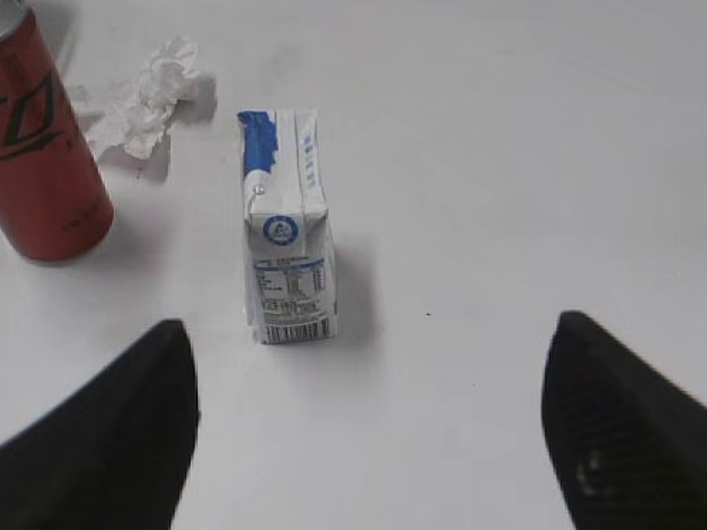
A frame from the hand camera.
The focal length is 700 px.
milk pixel ... (288, 229)
